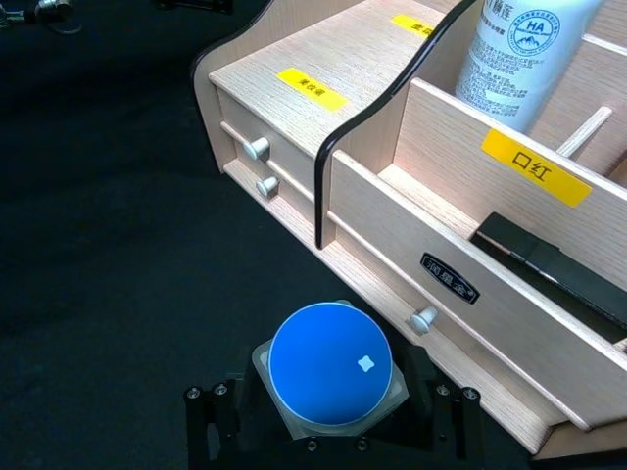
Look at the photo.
<question>how wide would u say the blue lid is</question>
<answer>2.1 in</answer>
<question>Kindly provide the distance between the bottle near [527, 39] and the blue lid near [329, 361].</question>
<answer>6.3 in</answer>
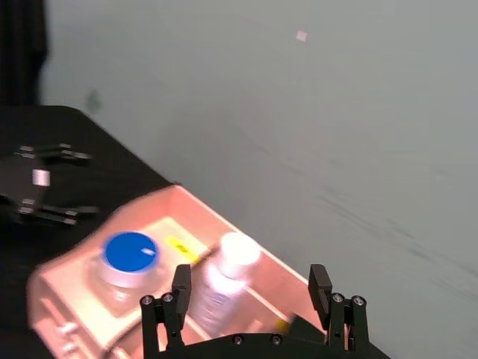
<question>how wide would u say the bottle near [219, 289] is</question>
<answer>1.6 in</answer>
<question>Kindly provide the distance between the bottle near [219, 289] and the blue lid near [130, 252].</question>
<answer>3.5 in</answer>
